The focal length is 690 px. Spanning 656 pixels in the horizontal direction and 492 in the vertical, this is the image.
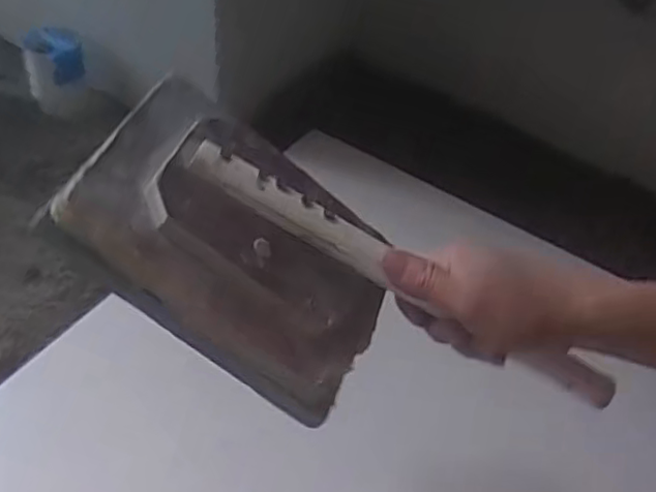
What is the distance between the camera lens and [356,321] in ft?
1.507

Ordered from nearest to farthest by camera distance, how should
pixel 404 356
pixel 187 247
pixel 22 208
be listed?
pixel 187 247
pixel 404 356
pixel 22 208

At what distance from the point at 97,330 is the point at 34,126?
15.54 inches

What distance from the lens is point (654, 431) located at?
697mm

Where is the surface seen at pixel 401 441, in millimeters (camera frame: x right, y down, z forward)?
(76, 200, 701)

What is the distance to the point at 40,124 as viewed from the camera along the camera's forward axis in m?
0.951

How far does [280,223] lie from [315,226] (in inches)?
0.89

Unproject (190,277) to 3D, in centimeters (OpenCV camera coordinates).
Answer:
(-8.2, 1.9, 41.1)

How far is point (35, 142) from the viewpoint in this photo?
93.7 cm

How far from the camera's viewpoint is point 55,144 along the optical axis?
0.946m

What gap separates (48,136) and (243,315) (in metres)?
0.648

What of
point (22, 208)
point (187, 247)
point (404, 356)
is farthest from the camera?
point (22, 208)

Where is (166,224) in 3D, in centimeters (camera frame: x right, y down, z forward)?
(-9.6, -1.3, 40.9)

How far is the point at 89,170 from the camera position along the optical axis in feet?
1.323

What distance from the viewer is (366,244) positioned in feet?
1.476

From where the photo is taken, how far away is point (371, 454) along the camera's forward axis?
0.703 meters

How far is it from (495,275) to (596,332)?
75mm

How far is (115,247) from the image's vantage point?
15.73 inches

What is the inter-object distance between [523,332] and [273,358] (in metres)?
0.160

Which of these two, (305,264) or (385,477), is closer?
(305,264)

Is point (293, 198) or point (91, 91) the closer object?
point (293, 198)

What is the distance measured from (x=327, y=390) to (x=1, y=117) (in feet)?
2.340
